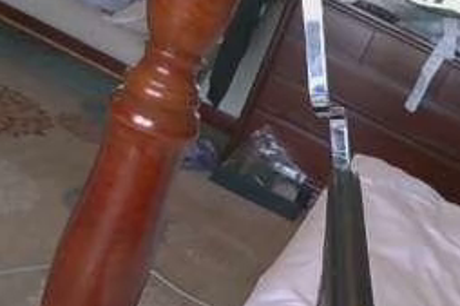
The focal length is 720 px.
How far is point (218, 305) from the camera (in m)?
2.131
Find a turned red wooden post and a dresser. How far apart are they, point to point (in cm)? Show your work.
Turned red wooden post: pixel (100, 268), depth: about 71.3 cm
Dresser: pixel (453, 145), depth: about 318.6 cm
Offset in the image plane: about 96.1 cm
Depth offset = 318.6 - 71.3 = 247.3 cm
Straight-line distance = sqrt(offset in the image plane^2 + depth offset^2) = sqrt(96.1^2 + 247.3^2) = 265.3 cm
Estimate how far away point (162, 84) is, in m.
0.654
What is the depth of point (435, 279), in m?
1.259
